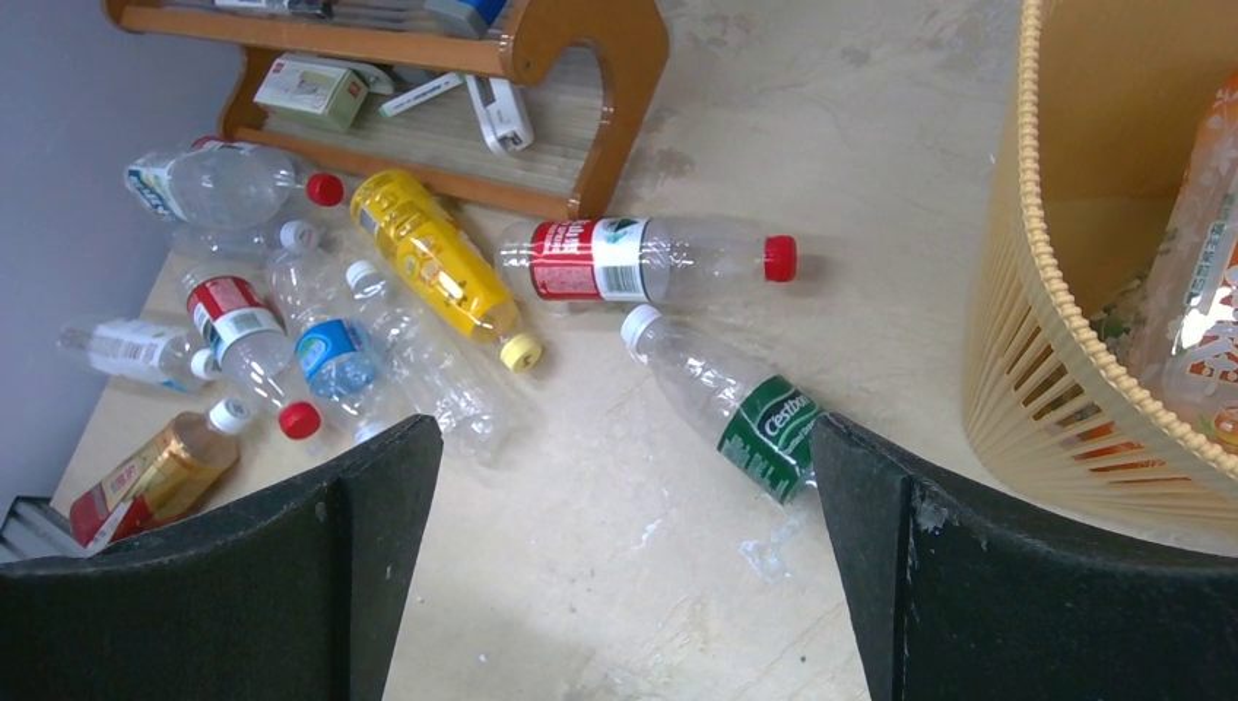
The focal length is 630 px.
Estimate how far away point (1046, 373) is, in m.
0.169
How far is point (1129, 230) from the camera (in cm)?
38.8
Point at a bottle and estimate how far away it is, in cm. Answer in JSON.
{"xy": [736, 400], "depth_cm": 39.8}
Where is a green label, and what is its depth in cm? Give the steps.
Position in the image: (767, 446)
Edges: (747, 473), (810, 399)
Apparent size = √((810 - 747)² + (473 - 399)²) = 97 px
Actual size ≈ 6.0 cm
Distance from the camera = focal length · actual size / apparent size = 630 · 6.0 / 97 = 39.0 cm
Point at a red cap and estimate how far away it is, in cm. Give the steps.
Position in the image: (780, 244)
Edges: (780, 235), (780, 282)
Apparent size = 282 - 235 = 47 px
Actual size ≈ 3.1 cm
Distance from the camera = focal length · actual size / apparent size = 630 · 3.1 / 47 = 41.6 cm
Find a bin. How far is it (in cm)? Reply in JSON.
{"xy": [1127, 62], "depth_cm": 28.7}
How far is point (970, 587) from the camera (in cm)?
8.1
